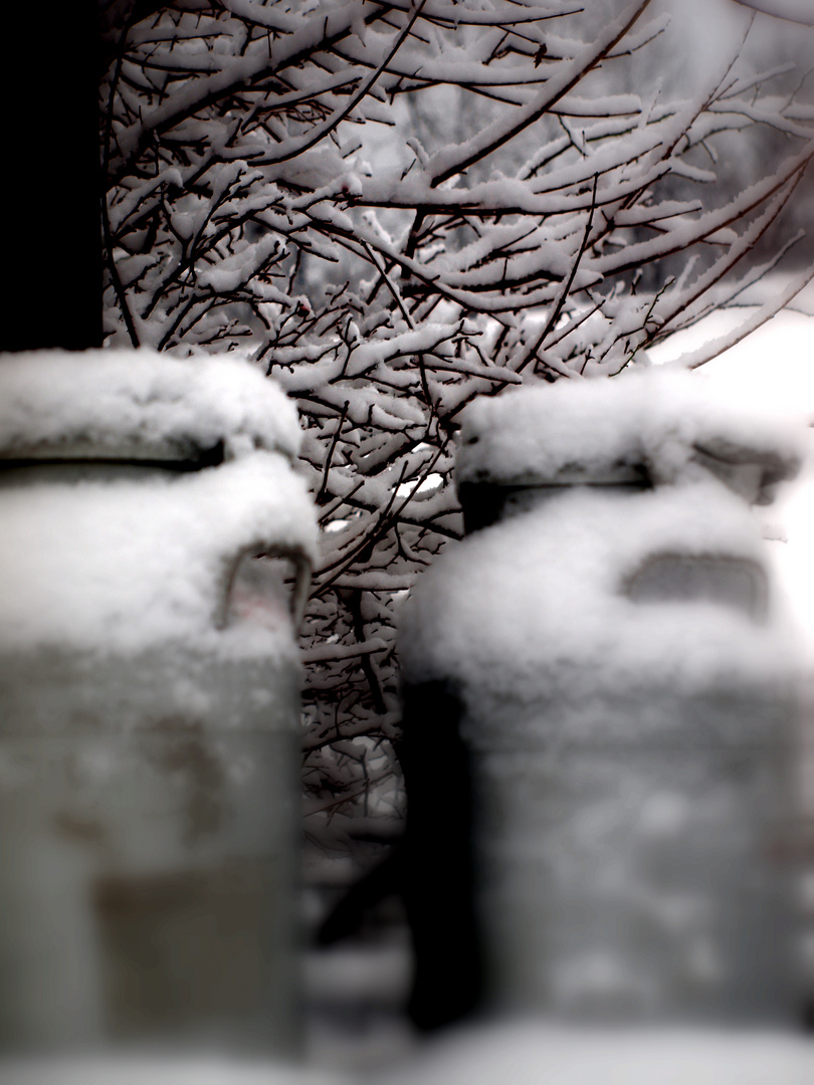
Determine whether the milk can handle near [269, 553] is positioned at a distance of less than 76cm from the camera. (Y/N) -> N.
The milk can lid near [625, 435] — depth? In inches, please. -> 44.2in.
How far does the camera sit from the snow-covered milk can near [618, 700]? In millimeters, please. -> 1054mm.
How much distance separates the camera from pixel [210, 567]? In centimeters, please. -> 104.5cm.
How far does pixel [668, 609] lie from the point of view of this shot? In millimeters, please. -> 1085mm.
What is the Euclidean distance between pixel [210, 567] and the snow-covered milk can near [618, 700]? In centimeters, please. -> 34.4cm.
